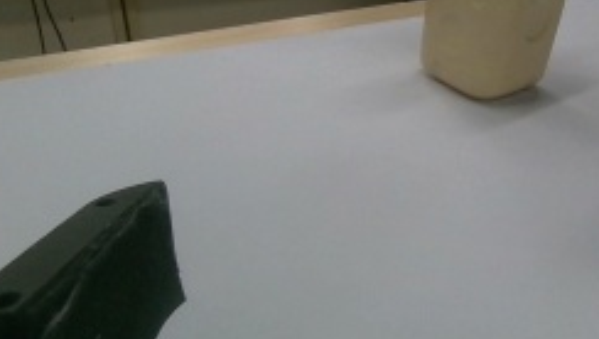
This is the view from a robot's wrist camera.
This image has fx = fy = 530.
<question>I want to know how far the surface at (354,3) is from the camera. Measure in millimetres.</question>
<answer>1849 mm</answer>
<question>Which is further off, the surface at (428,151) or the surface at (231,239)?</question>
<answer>The surface at (428,151)</answer>
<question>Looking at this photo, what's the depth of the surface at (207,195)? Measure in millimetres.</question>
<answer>293 mm</answer>
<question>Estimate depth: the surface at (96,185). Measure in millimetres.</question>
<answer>300 mm</answer>
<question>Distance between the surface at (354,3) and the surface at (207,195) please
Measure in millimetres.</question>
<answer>1683 mm</answer>
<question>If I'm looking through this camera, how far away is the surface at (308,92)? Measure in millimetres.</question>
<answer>398 mm</answer>
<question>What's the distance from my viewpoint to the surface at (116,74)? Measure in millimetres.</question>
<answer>414 mm</answer>
